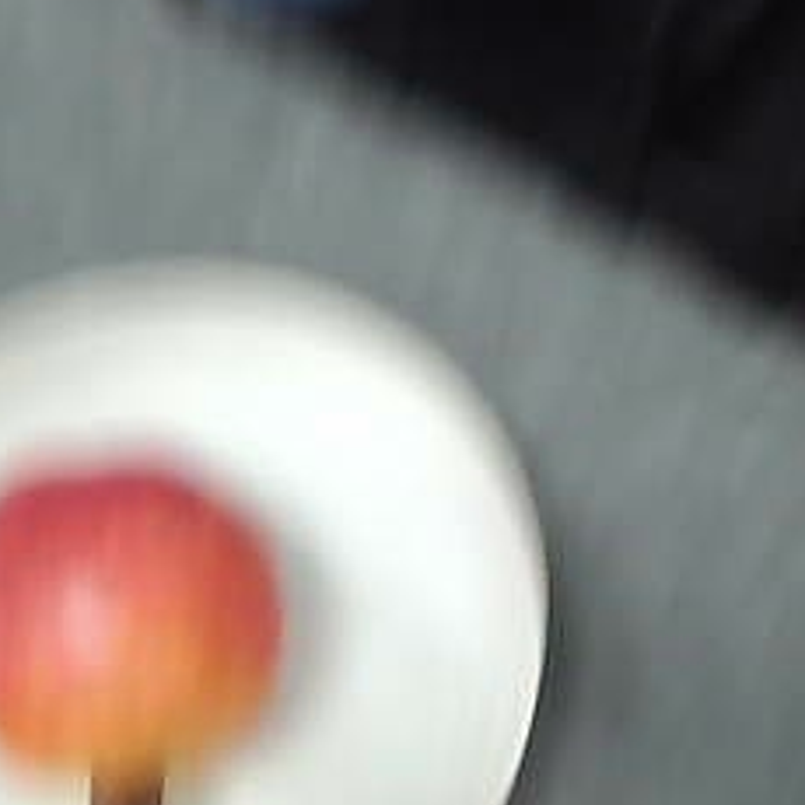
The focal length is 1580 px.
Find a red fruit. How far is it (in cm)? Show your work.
Position in the image: (110, 596)
Endpoints: (17, 750), (206, 494)
Size in the image = √((206 - 17)² + (750 - 494)²) = 318 px
True size ≈ 6.9 cm
Distance = focal length · true size / size in the image = 1580 · 6.9 / 318 = 34.3 cm
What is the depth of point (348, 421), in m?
0.42
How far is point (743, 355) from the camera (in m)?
0.43
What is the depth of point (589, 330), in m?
0.44
